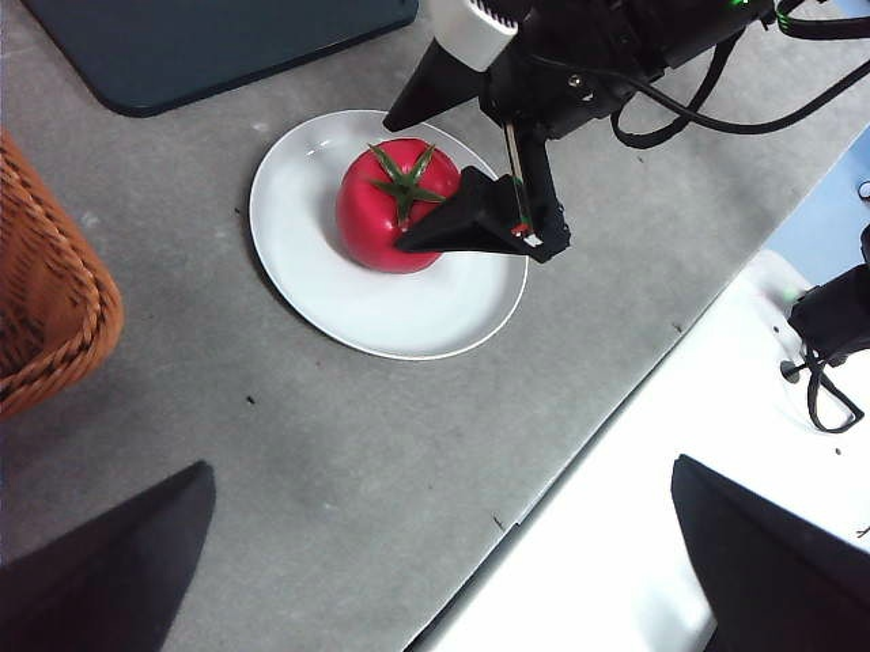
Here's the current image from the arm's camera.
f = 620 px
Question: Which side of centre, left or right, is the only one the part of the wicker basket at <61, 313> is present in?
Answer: Left

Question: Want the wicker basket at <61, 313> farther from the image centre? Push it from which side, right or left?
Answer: Right

